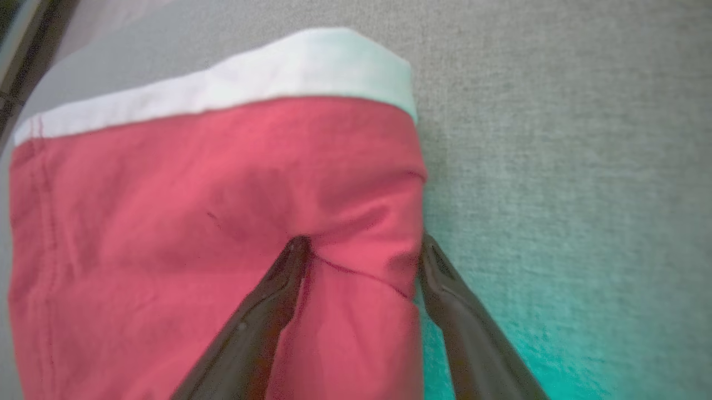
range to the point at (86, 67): 11 in.
